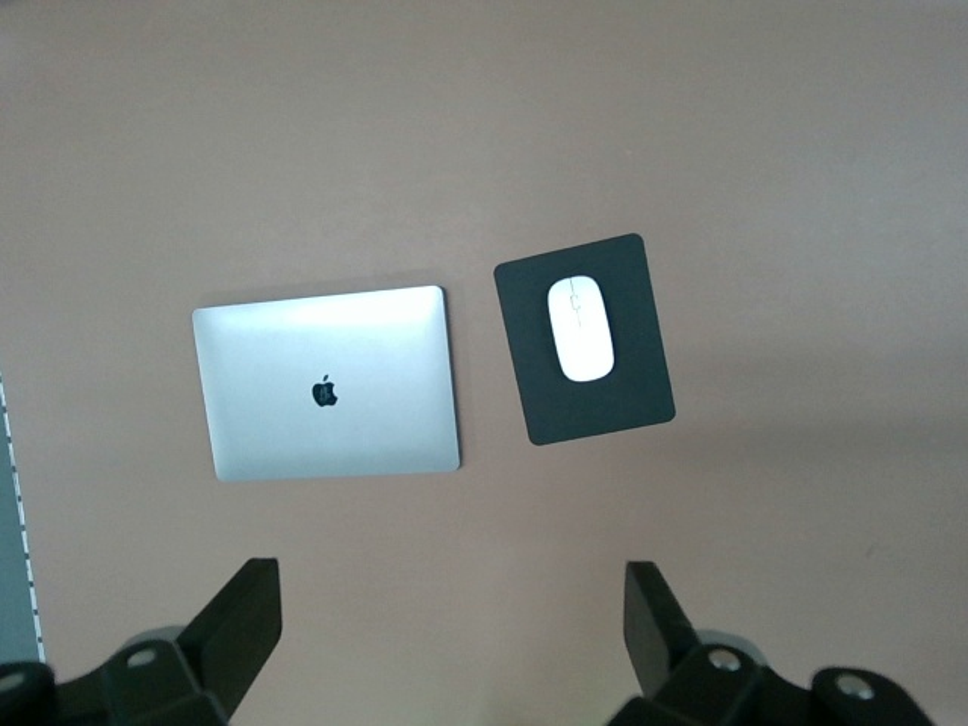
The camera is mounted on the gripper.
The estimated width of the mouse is 0.060 metres.
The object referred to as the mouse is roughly 0.111 metres long.
